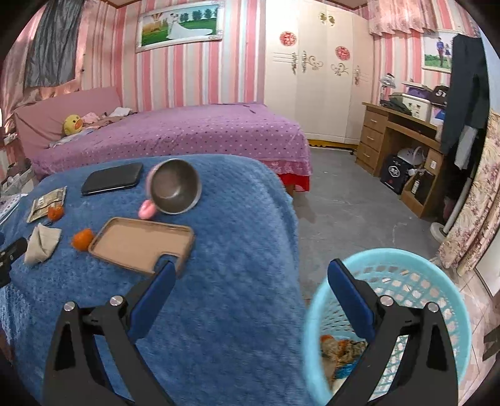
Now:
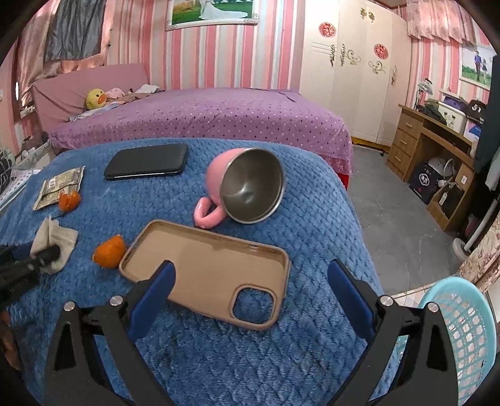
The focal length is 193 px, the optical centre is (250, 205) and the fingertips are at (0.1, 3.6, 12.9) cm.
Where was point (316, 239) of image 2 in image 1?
[220, 220]
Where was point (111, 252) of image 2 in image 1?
[83, 238]
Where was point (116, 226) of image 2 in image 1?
[88, 225]
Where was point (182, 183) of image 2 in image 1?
[136, 193]
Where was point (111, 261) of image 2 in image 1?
[83, 244]
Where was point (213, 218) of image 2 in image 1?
[149, 212]
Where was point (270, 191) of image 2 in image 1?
[189, 190]
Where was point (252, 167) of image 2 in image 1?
[175, 174]
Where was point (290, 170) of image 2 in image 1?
[217, 174]
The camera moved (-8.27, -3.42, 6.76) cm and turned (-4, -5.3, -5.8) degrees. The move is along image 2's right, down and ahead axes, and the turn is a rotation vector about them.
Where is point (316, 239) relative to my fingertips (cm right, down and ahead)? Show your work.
Match in image 1: (220, 220)
Lens distortion: small
Without the rotation = (220, 220) rotated by (4, 5.3, 5.8) degrees = (237, 204)
Disparity in x = 237 - 316 = -79 px
Pixels from centre = 237 - 250 = -13 px
Depth = (focal length * move right - pixels from centre * move ahead) / disparity = (193 * (-8.27) - (-13) * 6.76) / (-79) = (-1596.11 - (-87.88)) / (-79) = -1508.23 / (-79) = 19.1 cm
Right of the camera: about 6.8 cm
Down from the camera: about 3.6 cm
From the fingertips = (right, down, depth) - fingertips = (6.8, 3.6, 19.1) - (0.1, 3.6, 12.9) = (6.7, 0.0, 6.2) cm
Would the fingertips close on that exact spot? no
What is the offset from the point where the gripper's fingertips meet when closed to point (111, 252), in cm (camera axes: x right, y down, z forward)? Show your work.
Match in image 1: (83, 238)
Lens distortion: too large to triangulate
Depth by eye: about 13.9 cm
Right of the camera: about -12.8 cm
Down from the camera: about 4.4 cm
From the fingertips = (right, down, depth) - fingertips = (-12.8, 4.4, 13.9) - (0.1, 3.6, 12.9) = (-12.9, 0.8, 1.0) cm
Would the fingertips close on that exact spot? no
